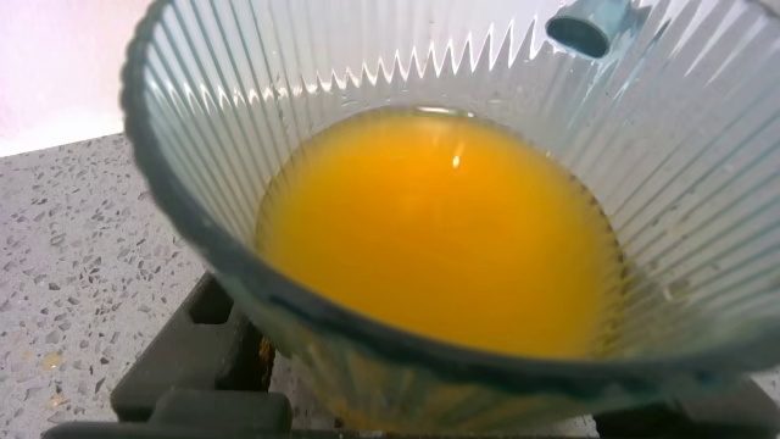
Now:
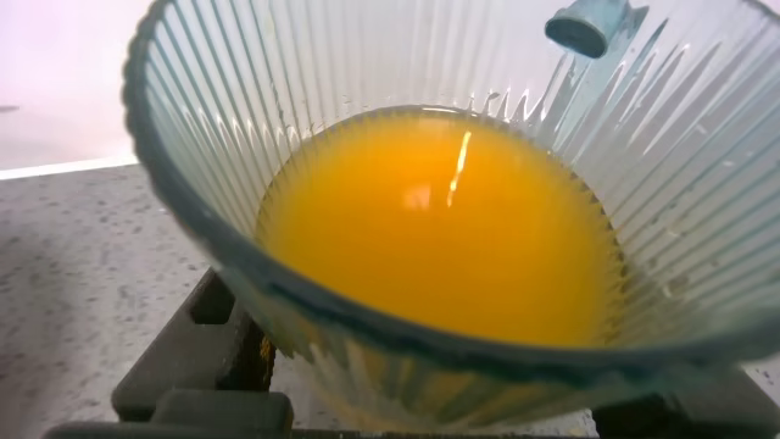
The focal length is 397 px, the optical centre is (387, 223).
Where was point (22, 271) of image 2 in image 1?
out of view
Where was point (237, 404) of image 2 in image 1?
on the gripper
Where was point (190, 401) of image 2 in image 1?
on the gripper
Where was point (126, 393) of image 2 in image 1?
on the gripper
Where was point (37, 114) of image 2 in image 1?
out of view
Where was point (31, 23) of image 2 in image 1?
out of view
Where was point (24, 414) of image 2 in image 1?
out of view
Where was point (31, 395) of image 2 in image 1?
out of view
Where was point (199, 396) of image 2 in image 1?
on the gripper
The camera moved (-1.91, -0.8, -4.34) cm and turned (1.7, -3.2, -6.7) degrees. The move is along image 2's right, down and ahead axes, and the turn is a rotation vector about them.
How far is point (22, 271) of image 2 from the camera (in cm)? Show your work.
In image 1: out of view, so can't triangulate
Estimated depth ~ 17.9 cm
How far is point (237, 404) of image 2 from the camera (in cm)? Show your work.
In image 1: it moves with the camera, so can't triangulate
Estimated depth ~ 6.1 cm
